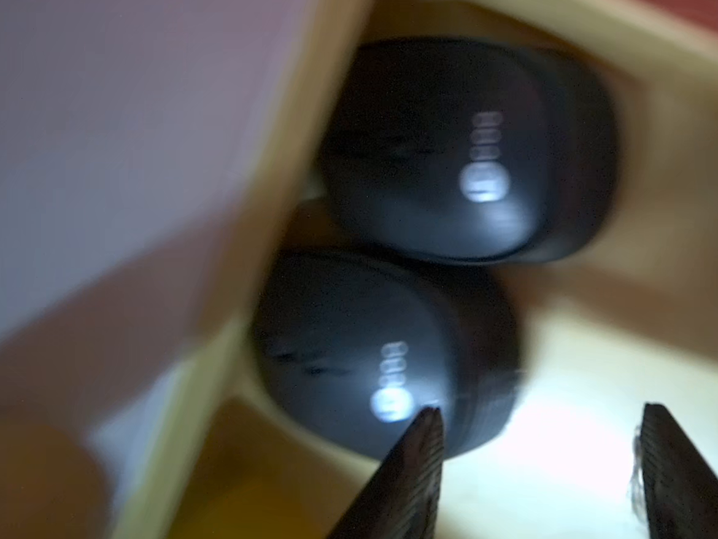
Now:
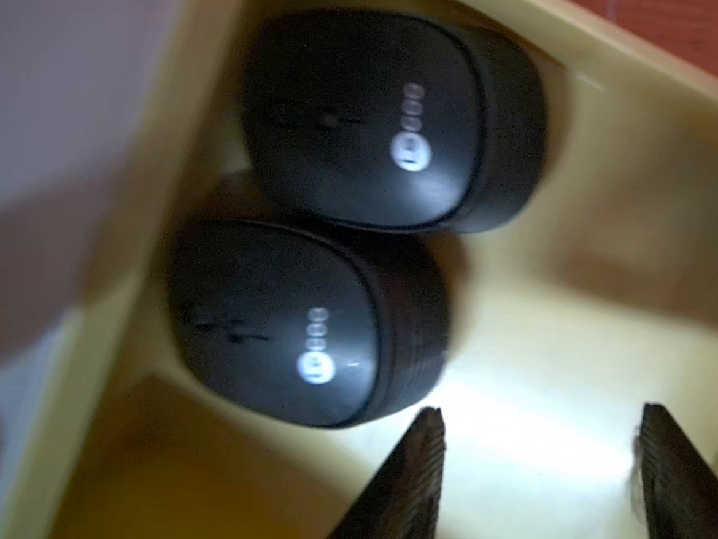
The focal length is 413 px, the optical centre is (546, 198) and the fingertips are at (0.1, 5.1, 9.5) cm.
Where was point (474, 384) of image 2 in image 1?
[543, 427]
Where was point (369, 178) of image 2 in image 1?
[439, 209]
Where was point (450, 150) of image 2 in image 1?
[524, 179]
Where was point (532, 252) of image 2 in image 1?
[609, 291]
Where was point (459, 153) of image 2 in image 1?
[532, 182]
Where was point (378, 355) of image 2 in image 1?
[450, 392]
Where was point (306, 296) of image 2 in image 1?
[380, 329]
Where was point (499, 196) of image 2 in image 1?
[569, 227]
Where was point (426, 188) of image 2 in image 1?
[497, 219]
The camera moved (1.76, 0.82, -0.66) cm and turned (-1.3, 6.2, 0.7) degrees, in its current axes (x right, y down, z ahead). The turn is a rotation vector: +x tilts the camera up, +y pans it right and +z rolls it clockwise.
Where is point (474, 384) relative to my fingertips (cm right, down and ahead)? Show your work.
Same point in image 1: (543, 427)
Lens distortion: small
Without the rotation = (543, 427) rotated by (1.3, -6.2, -0.7) degrees = (501, 417)
Parallax in y = 417 - 384 = 33 px
Pixels from centre = 417 - 198 = 219 px
Depth = (focal length * move down - pixels from centre * move ahead) / parallax = (413 * 0.82 - 219 * (-0.66)) / 33 = (338.66 - (-144.54)) / 33 = 483.2 / 33 = 14.6 cm
Right of the camera ≈ -2.6 cm
Down from the camera ≈ 6.2 cm
Offset = (right, down, depth) - fingertips = (-2.6, 6.2, 14.6) - (0.1, 5.1, 9.5) = (-2.7, 1.1, 5.1) cm
Would the fingertips close on that exact spot? no
